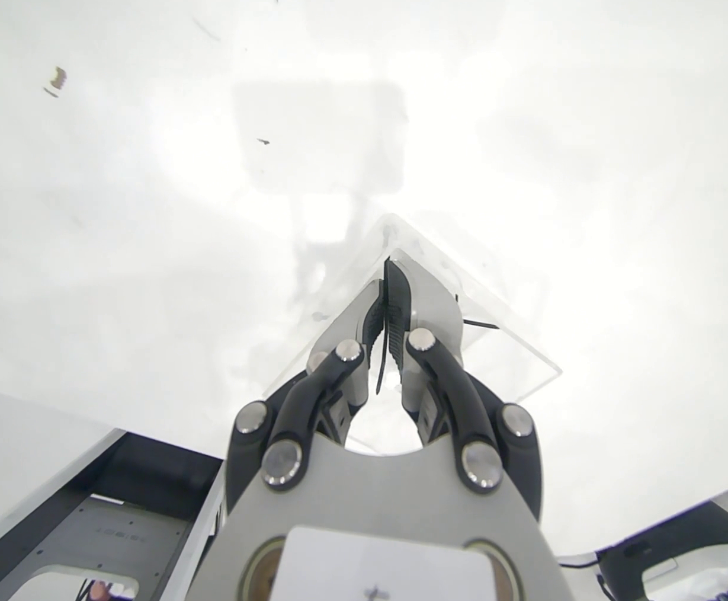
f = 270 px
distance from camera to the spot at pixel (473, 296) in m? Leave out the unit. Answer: 0.139
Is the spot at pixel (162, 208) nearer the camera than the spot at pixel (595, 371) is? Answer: Yes
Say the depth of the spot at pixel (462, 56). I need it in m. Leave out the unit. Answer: 0.086
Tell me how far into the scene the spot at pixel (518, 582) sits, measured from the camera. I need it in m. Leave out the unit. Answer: 0.046
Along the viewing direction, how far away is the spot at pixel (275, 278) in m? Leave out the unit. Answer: 0.143
